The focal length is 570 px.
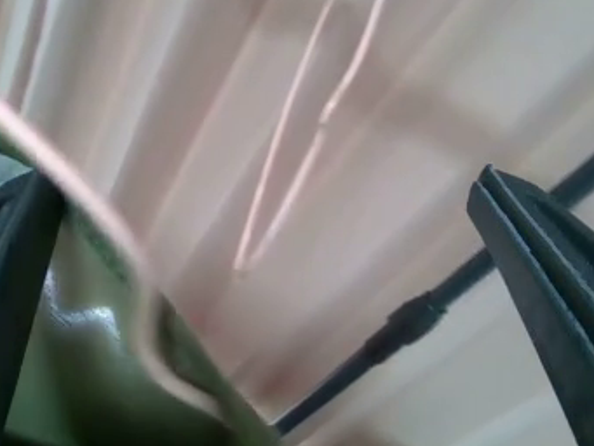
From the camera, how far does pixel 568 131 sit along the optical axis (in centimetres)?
67.6

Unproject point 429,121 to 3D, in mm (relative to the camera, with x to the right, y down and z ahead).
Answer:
(159, -123, 704)

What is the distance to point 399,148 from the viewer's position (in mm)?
735

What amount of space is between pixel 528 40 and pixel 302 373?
0.68 metres

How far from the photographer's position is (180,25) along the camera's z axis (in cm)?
69.0

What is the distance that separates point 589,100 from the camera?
647 millimetres

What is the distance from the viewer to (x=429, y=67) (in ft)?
2.17

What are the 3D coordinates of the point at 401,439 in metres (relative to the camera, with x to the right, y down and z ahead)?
(0.187, 0.390, 1.052)

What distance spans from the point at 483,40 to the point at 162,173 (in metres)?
0.48

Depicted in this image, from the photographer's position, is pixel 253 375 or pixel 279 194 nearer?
pixel 279 194

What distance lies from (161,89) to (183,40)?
0.265ft

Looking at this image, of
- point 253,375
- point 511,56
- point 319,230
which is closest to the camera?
point 511,56

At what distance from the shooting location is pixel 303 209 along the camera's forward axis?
828mm

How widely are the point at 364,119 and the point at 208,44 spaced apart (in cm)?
21.7

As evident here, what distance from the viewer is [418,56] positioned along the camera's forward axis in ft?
2.16

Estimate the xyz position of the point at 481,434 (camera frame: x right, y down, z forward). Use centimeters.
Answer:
(30.6, 35.2, 98.8)

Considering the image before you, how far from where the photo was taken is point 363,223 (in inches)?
32.30

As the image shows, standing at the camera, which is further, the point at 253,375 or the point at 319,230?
the point at 253,375

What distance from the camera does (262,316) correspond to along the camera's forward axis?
3.283 feet

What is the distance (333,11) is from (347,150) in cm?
18.2

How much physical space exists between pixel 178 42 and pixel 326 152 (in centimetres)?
23.9

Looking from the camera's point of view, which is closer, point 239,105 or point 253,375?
point 239,105

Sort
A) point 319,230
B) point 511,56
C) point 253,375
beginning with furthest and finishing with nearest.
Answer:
point 253,375 → point 319,230 → point 511,56
